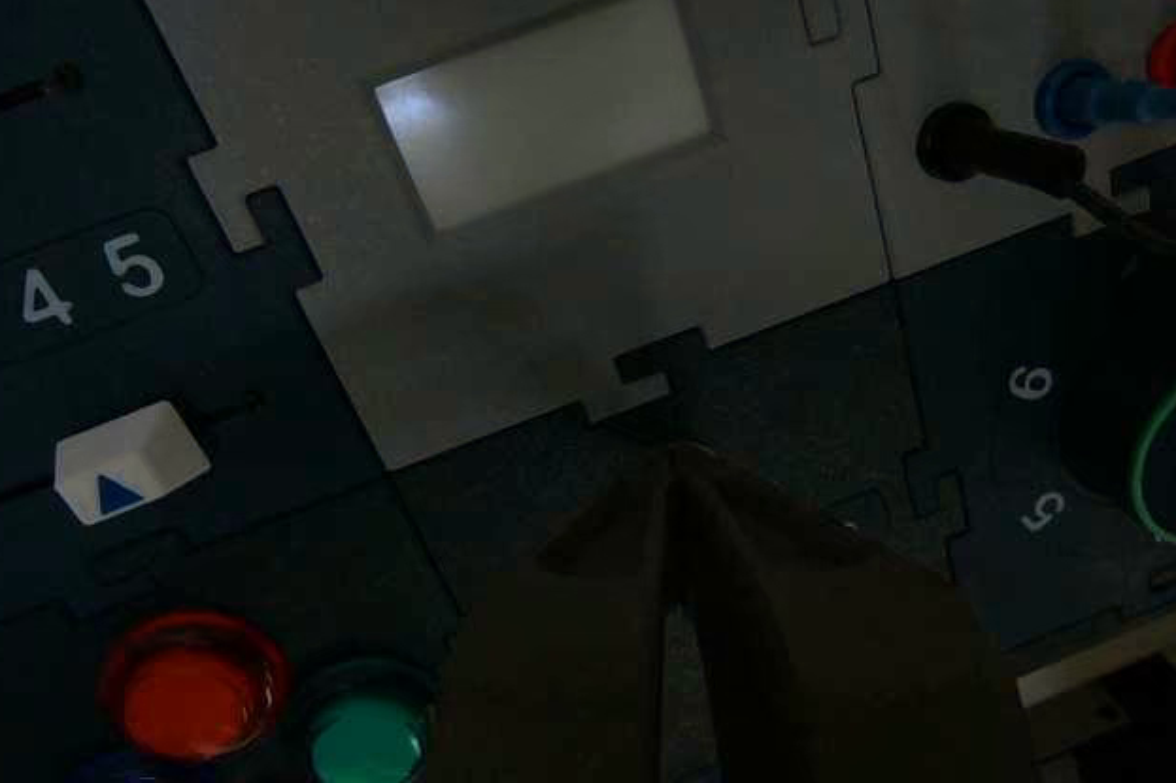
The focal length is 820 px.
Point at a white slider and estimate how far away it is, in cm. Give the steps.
Position in the image: (129, 461)
Endpoints: (110, 421), (143, 505)
Apparent span = sqrt((143 - 110)^2 + (505 - 421)^2) = 90 px
Actual span: about 1.4 cm
Depth = focal length * actual span / apparent span = 820 * 1.4 / 90 = 12.8 cm
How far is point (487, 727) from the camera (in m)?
0.07
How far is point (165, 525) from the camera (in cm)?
13.7
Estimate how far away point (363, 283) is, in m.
0.13
